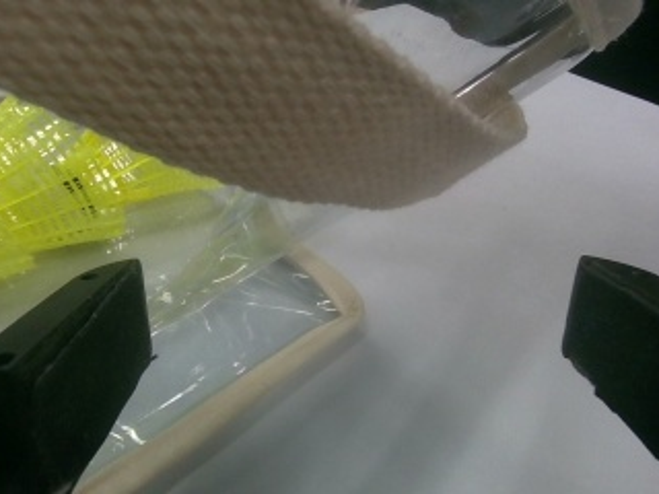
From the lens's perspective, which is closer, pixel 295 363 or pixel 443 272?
pixel 295 363

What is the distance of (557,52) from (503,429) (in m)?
0.123

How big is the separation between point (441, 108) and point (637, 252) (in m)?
0.273

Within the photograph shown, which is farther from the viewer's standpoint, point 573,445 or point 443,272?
point 443,272

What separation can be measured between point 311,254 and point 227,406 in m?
0.079

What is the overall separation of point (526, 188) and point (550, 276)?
8.8 cm

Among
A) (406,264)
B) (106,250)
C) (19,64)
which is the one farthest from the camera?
(406,264)

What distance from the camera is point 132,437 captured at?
12.7 centimetres

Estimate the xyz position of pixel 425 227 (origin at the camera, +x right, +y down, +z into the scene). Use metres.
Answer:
(0.051, -0.011, 0.243)

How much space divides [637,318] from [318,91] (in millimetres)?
62

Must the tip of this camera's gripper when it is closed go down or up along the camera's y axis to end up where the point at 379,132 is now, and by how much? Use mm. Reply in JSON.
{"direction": "up", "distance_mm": 21}

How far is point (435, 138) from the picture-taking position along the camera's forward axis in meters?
0.065

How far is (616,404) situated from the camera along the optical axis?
78mm

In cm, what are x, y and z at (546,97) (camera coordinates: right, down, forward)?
(22.2, -15.3, 46.5)

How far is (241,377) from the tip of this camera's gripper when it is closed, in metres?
0.058

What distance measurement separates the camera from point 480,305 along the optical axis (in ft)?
0.678

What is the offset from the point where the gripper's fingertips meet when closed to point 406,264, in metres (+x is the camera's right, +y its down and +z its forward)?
(0.031, 0.002, 0.104)

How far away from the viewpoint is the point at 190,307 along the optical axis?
166mm

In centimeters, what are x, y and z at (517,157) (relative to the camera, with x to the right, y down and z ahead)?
(14.0, -6.7, 33.7)

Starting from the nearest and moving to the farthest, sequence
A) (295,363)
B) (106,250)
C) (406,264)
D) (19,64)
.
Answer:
(19,64)
(295,363)
(106,250)
(406,264)

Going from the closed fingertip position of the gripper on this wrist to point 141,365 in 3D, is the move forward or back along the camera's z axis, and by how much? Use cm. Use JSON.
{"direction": "back", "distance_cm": 2.8}

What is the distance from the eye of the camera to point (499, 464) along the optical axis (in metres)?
0.150

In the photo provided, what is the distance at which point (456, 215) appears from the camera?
0.259 m

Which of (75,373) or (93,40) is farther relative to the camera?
(75,373)

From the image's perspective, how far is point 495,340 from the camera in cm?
19.2

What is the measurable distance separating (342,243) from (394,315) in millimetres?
47

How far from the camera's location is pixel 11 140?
0.501 feet
